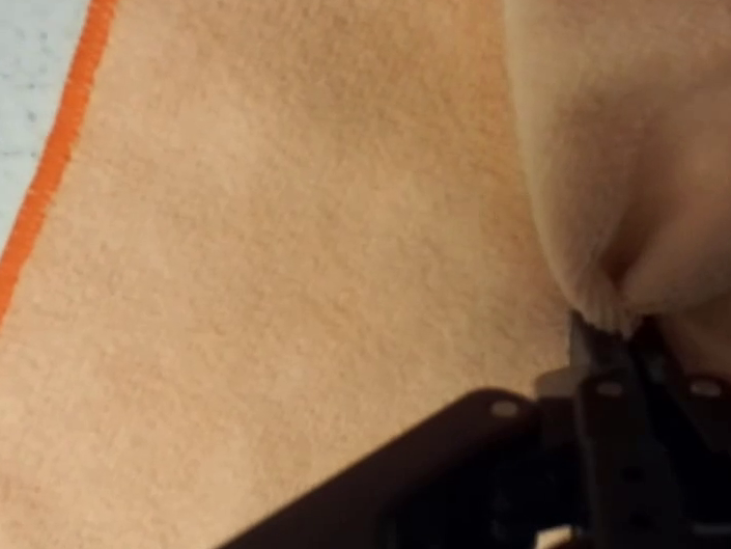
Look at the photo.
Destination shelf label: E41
<question>Are the camera and the surface at 36,140 less than 24 cm apart? Return a boolean.</question>
<answer>True</answer>
<question>The surface at 592,132 is how far from the camera in cm? No need to be exact.</question>
<answer>Approx. 14 cm.</answer>
<question>is the camera less than 20 cm away from the towel @ 296,197
Return a boolean.</question>
<answer>True</answer>
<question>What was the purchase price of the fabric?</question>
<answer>Cannot be determined from the photo.</answer>
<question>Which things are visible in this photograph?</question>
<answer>The photograph shows a tan fabric with an orange edge, a dark gripper, and part of a pale, speckled surface.</answer>
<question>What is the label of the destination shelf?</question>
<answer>The destination shelf label is E41.</answer>
<question>What's the distance to the surface at 681,173 from the camera position in cm? No need to be exact.</question>
<answer>Approx. 15 cm.</answer>
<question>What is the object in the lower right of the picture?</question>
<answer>It is a dark mechanical gripper.</answer>
